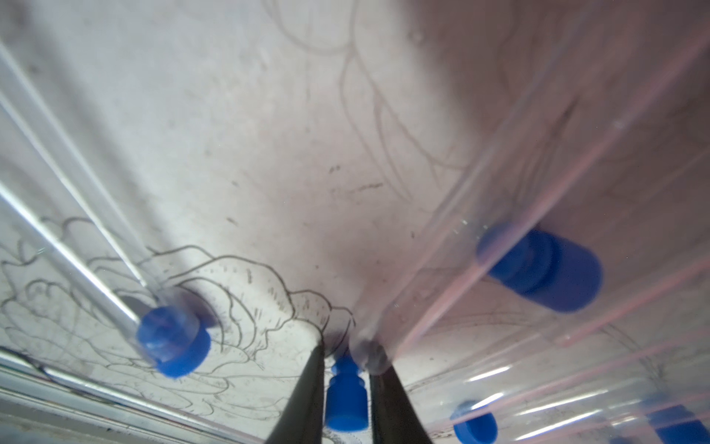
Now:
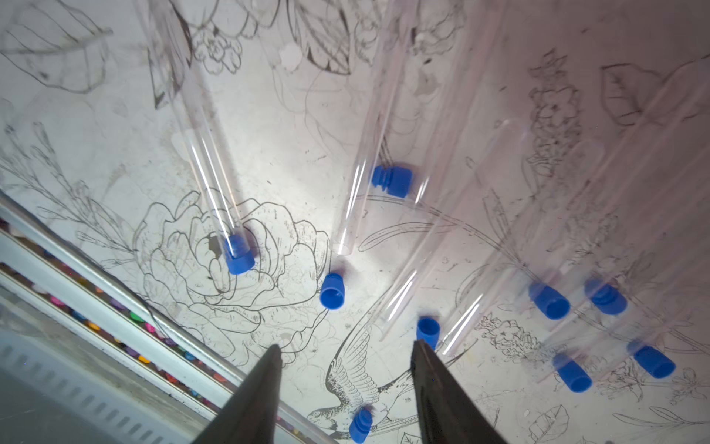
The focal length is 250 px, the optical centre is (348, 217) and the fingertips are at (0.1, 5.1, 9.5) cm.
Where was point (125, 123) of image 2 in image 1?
out of view
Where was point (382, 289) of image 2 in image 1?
[424, 376]
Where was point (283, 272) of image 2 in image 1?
[265, 347]
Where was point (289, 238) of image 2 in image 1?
[277, 311]
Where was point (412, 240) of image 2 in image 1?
[503, 333]
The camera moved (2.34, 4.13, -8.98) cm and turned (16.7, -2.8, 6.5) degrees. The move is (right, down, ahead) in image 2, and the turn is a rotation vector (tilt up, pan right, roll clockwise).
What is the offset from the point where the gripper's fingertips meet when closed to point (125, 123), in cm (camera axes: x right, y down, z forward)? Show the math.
In image 1: out of view, so can't triangulate
Depth ~ 13.8 cm
Right of the camera ~ -12.4 cm
Down from the camera ~ -4.9 cm
Offset = (right, down, depth) - fingertips = (-12.4, -4.9, 13.8) - (0.1, 5.1, 9.5) = (-12.5, -10.0, 4.3) cm
If I closed now, would that point be between the fingertips? no
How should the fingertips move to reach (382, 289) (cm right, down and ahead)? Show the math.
In image 1: (424, 376)
Lens distortion: small
With the camera's turn undone = (424, 376) rotated by (-16.7, 2.8, -6.5) degrees = (490, 496)
Shift in y = 496 - 289 = 207 px
Pixels from centre = 496 - 217 = 279 px
Depth = (focal length * move down - pixels from centre * move ahead) / shift = (250 * 4.13 - 279 * (-8.98)) / 207 = (1032.5 - (-2505.42)) / 207 = 3537.92 / 207 = 17.1 cm
Right of the camera ~ 2.3 cm
Down from the camera ~ 4.6 cm
Offset = (right, down, depth) - fingertips = (2.3, 4.6, 17.1) - (0.1, 5.1, 9.5) = (2.2, -0.5, 7.6) cm
If I closed now, would that point be between the fingertips? no
